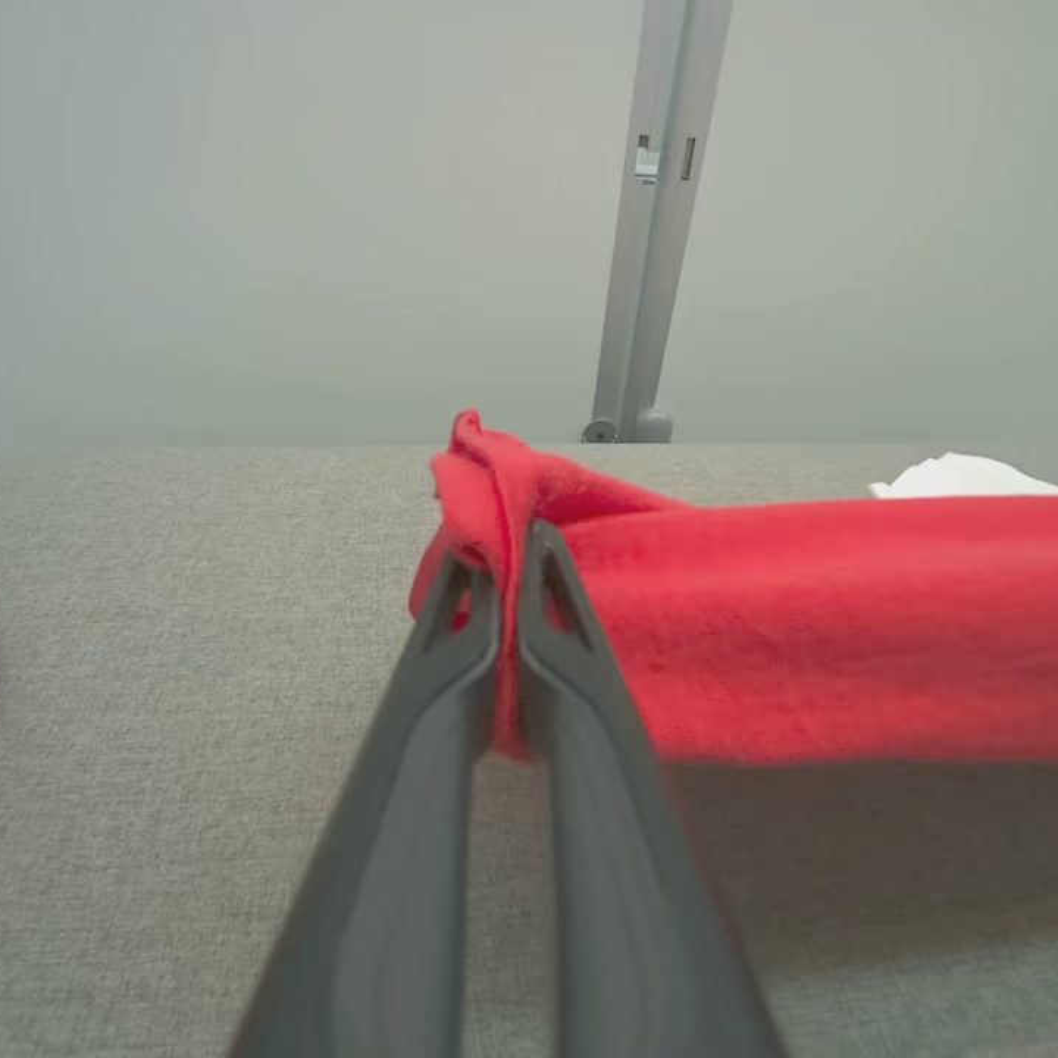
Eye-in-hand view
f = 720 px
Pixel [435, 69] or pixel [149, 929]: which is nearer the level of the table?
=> pixel [149, 929]
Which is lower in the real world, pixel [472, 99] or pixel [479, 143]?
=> pixel [479, 143]
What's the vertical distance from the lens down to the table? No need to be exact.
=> about 193 mm
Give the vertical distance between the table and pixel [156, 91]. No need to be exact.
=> about 147 mm
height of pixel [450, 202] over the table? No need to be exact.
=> about 70 mm
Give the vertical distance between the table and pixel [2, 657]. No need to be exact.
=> about 0 mm
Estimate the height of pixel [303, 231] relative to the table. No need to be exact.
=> about 44 mm
